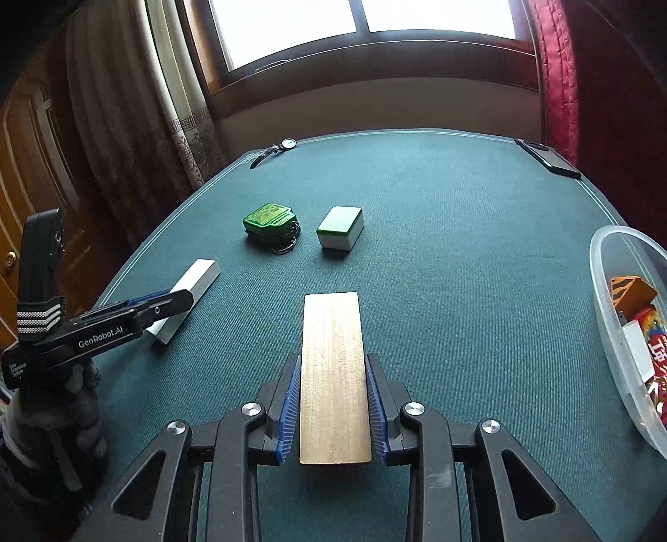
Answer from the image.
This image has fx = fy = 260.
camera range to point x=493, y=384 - 12cm
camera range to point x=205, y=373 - 16cm
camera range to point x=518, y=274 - 16cm
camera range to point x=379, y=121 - 59cm
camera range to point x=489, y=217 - 21cm
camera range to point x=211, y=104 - 65cm
